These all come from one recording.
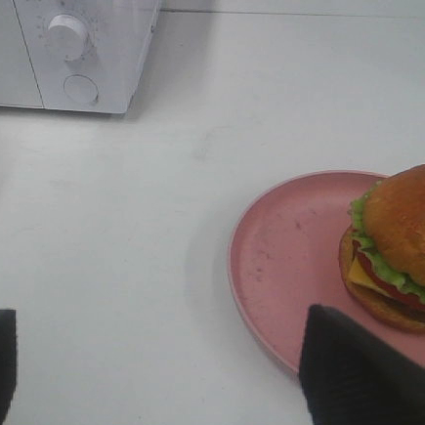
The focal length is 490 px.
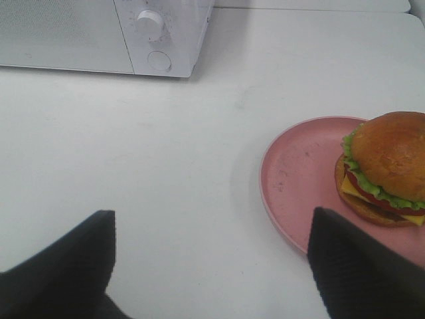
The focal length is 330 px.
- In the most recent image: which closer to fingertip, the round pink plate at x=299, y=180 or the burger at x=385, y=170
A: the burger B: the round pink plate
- A
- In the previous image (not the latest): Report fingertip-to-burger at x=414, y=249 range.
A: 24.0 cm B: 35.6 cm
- A
